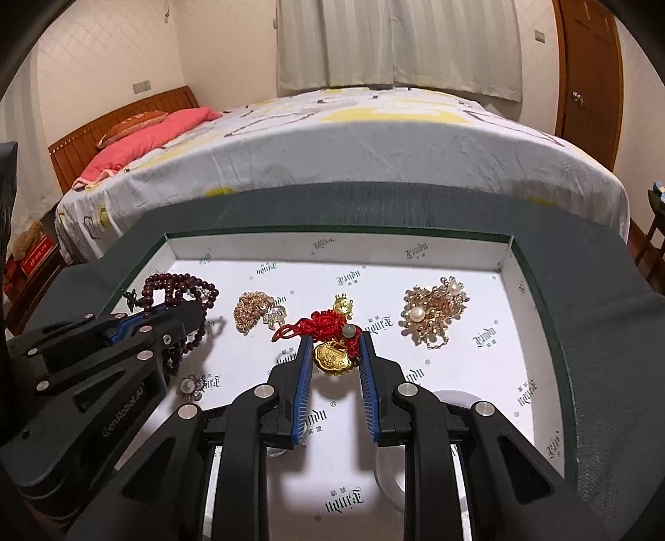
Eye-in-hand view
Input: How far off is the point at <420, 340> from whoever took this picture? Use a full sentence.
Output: The distance between the camera and the point at <420, 340> comes out to 14.9 cm.
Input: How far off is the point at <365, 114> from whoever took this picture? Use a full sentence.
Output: The distance between the camera and the point at <365, 114> comes out to 38.0 cm.
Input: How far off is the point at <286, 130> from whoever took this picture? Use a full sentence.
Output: The distance between the camera and the point at <286, 130> comes out to 36.5 cm.
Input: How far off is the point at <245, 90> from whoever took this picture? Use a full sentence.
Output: The distance between the camera and the point at <245, 90> comes out to 145.4 cm.
